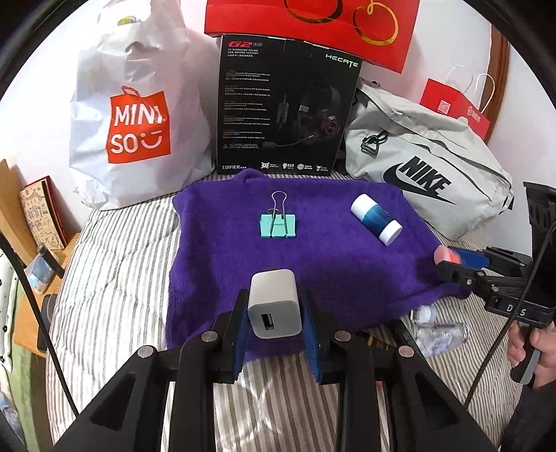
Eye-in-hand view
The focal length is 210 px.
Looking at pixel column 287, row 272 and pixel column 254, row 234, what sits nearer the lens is pixel column 287, row 272.
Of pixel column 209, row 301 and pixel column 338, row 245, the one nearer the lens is pixel column 209, row 301.
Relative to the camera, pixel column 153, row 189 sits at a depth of 0.260 m.
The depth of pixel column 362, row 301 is 0.210 m.
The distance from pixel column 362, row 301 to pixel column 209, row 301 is 0.157 m.
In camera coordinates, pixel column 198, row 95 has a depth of 0.218 m.
